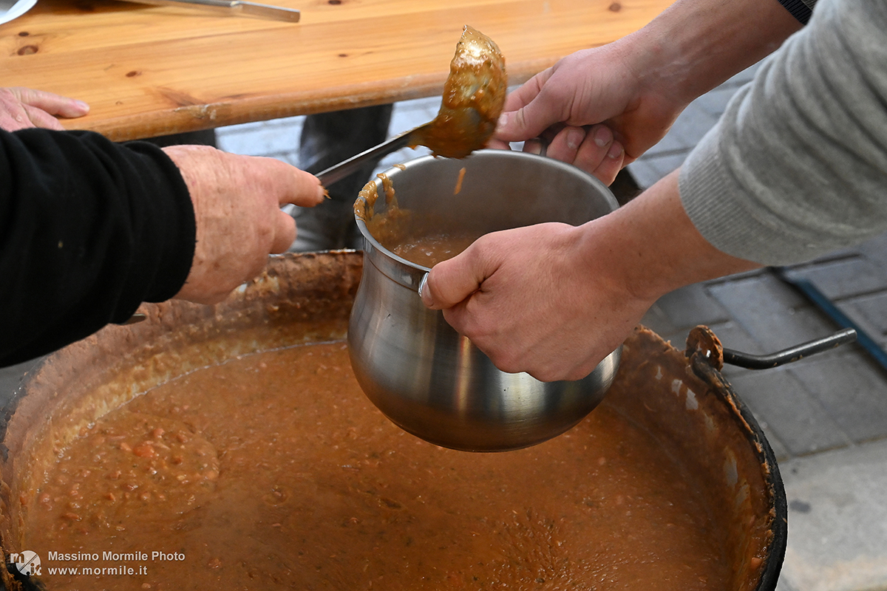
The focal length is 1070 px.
Question: What's the distance to the metal cauldron handle at (792,354) from the camera position? Reply in plain English.
Answer: In camera coordinates, the metal cauldron handle at (792,354) has a depth of 67.5 centimeters.

Question: is the ladle at (456,108) further away than 30 centimeters from cam
Yes or no?
Answer: yes

Question: distance camera the stainless steel pot at (429,343)
Reply in plain English.
Answer: The camera sees the stainless steel pot at (429,343) at a depth of 61.0 centimeters.

Question: Farther one, point (272,241) or point (202,400)? Reply in plain English.
Answer: In terms of distance to the camera, between point (272,241) and point (202,400) the larger belongs to point (202,400).

